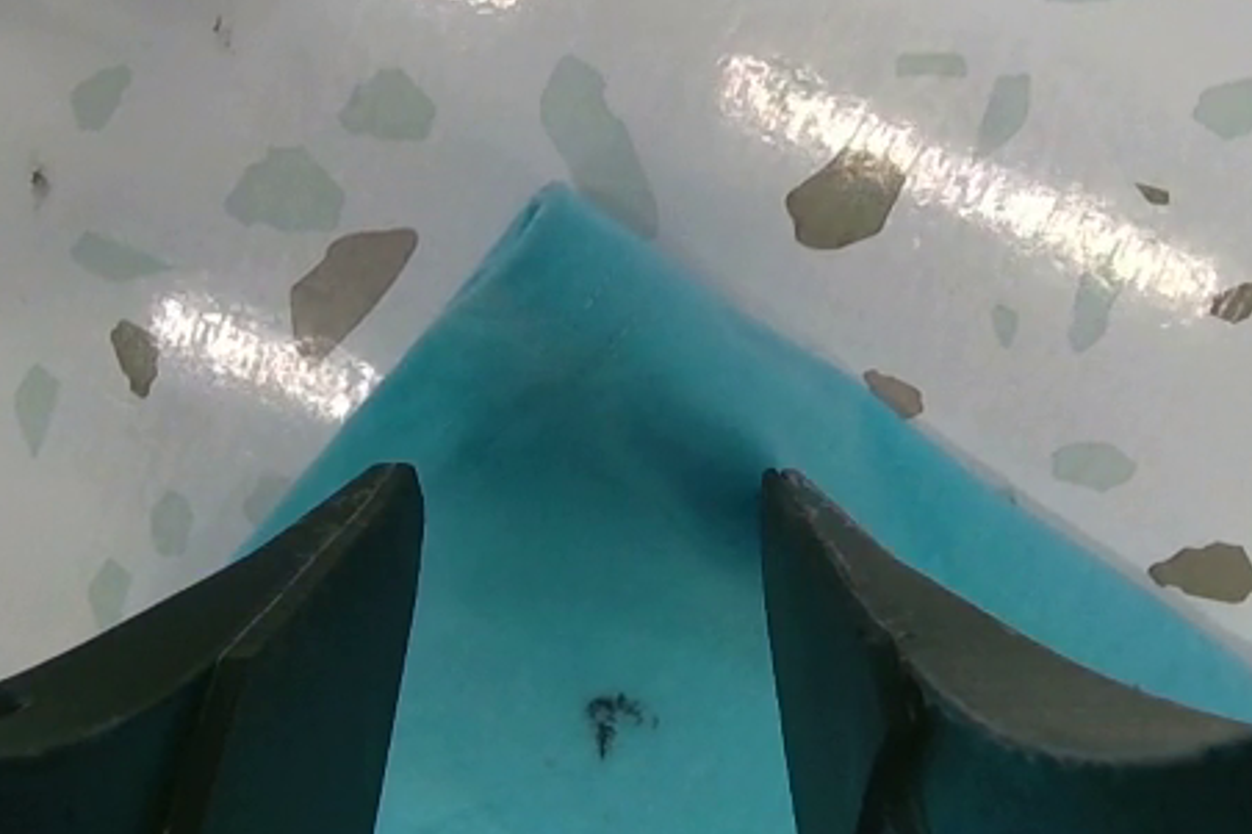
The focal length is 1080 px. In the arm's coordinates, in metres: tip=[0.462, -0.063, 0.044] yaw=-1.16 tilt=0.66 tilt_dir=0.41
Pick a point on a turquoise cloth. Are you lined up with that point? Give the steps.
Turquoise cloth: at (588, 414)
Where the gripper would land if lowered straight down: (593, 437)
Gap right in the picture ~ 0.000 m
Gap up in the picture ~ 0.004 m
Picture right, in the arm's axes = (cos(yaw), sin(yaw)) = (cos(-1.16), sin(-1.16)) = (0.399, -0.917)
Picture up, in the arm's axes = (-sin(yaw), cos(yaw)) = (0.917, 0.399)
Move = gap right * picture right + gap up * picture up = 0.000 * (0.399, -0.917) + 0.004 * (0.917, 0.399) = (0.004, 0.002) m
Goal = tip + move = (0.462, -0.063) + (0.004, 0.002) = (0.466, -0.061) m
Length of the move = sqrt(0.004**2 + 0.002**2) = 0.004 m
Lined up (within 0.02 m)? 0.004 < 0.02, so yes
